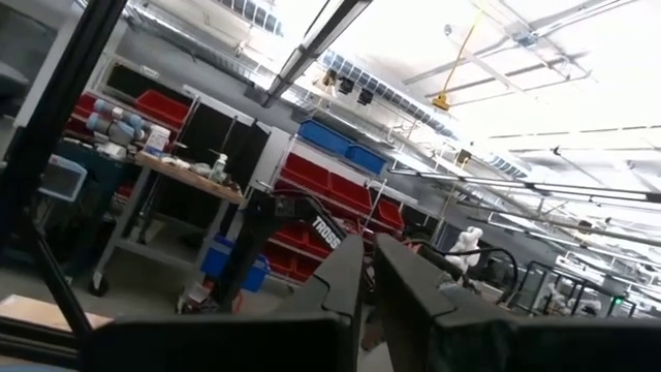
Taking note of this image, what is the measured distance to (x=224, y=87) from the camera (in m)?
4.803

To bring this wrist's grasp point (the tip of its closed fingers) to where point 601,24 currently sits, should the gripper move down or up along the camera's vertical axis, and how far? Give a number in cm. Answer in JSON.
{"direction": "up", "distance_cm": 125.9}

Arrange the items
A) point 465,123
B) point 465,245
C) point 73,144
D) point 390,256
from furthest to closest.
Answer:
point 465,123 → point 465,245 → point 73,144 → point 390,256

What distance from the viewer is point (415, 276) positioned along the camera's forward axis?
0.075 meters

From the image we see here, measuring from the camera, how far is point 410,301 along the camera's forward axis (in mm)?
69

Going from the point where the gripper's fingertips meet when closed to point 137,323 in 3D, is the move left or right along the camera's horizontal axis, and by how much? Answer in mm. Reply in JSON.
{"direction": "left", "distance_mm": 31}

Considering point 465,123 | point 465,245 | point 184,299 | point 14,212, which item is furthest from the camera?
point 465,123

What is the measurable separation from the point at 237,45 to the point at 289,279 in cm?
309.4

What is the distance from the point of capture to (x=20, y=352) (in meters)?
0.555

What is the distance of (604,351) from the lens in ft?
0.117

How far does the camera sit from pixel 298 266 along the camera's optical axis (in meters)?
3.644

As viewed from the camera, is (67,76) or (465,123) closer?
(67,76)

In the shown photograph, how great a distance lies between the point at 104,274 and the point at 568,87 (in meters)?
4.324

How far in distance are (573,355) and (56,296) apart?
29.01 inches

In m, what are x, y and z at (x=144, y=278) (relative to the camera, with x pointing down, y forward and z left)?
(0.726, 2.647, 1.500)

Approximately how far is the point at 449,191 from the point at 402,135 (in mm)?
1265

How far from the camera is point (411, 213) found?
5306 mm

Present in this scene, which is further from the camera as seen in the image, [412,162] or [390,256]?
[412,162]

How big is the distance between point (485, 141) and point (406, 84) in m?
1.361

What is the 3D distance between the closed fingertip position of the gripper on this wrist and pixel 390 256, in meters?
0.023

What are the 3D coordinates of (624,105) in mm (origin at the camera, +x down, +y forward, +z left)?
(-784, 3187, -2811)

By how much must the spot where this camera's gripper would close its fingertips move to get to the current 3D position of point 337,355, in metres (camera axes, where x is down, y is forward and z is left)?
(0.000, -0.074, 0.010)

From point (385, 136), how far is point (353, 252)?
5.135m

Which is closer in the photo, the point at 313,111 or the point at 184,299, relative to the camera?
the point at 184,299

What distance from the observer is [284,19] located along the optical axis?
3401mm

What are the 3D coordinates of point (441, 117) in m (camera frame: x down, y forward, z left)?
(-0.893, 4.253, -1.392)

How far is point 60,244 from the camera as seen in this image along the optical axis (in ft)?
7.068
